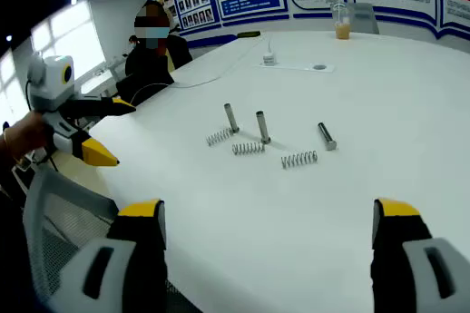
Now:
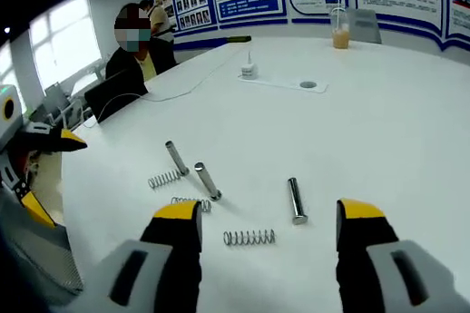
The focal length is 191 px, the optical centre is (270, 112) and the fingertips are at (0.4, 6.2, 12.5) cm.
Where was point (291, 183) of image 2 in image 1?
[320, 126]
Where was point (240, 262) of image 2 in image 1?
[295, 177]
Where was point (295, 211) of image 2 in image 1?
[326, 141]
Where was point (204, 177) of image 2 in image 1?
[261, 123]
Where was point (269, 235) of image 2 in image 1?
[313, 154]
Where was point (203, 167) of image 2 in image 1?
[262, 114]
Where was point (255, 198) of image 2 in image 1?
[296, 138]
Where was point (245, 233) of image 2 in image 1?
[296, 155]
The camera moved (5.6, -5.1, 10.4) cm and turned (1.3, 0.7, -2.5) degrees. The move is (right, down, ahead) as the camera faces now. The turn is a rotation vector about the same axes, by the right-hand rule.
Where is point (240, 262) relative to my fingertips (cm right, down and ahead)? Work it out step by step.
Same point in image 1: (295, 177)
Lens distortion: too large to triangulate
Estimated depth ≈ 14.3 cm
Right of the camera ≈ -2.9 cm
Down from the camera ≈ 14.7 cm
From the fingertips = (right, down, depth) - fingertips = (-2.9, 14.7, 14.3) - (0.4, 6.2, 12.5) = (-3.3, 8.5, 1.8) cm
Between the fingers? no
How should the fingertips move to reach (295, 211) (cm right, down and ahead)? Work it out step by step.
Same point in image 1: (326, 141)
Lens distortion: too large to triangulate
Estimated depth ≈ 18.0 cm
Right of the camera ≈ 2.6 cm
Down from the camera ≈ 10.4 cm
From the fingertips = (right, down, depth) - fingertips = (2.6, 10.4, 18.0) - (0.4, 6.2, 12.5) = (2.2, 4.2, 5.5) cm
Between the fingers? no
